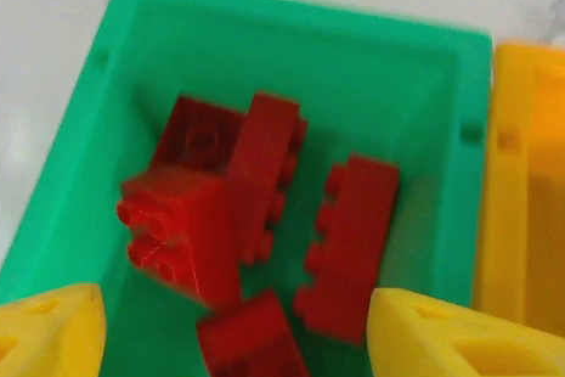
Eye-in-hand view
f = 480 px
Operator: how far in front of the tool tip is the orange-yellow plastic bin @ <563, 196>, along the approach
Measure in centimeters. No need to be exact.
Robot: 10 centimeters.
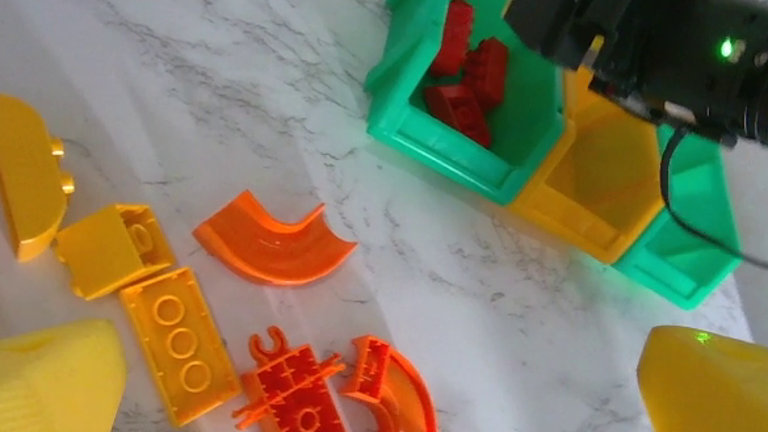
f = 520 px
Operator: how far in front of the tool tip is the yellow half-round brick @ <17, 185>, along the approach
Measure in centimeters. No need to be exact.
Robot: 10 centimeters.
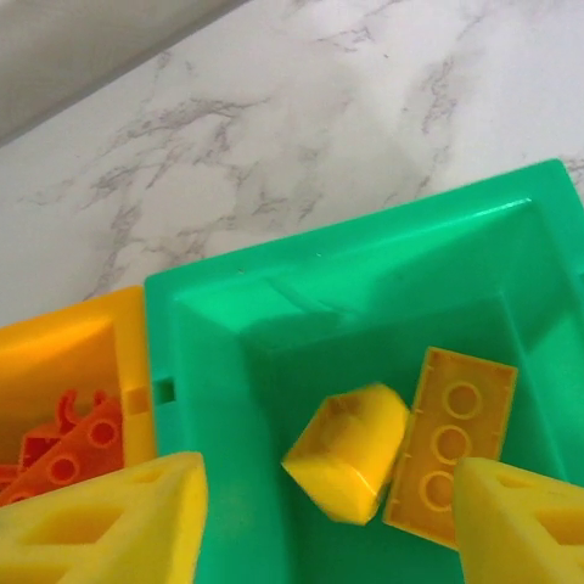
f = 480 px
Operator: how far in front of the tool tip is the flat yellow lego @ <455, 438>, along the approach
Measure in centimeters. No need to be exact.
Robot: 6 centimeters.
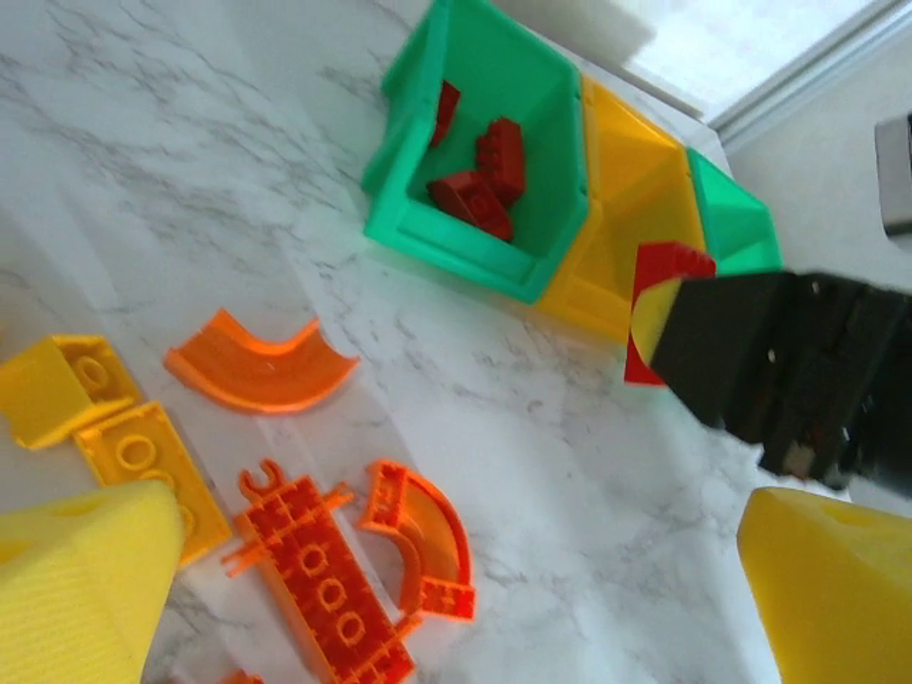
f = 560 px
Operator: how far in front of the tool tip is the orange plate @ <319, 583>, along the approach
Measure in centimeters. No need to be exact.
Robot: 8 centimeters.
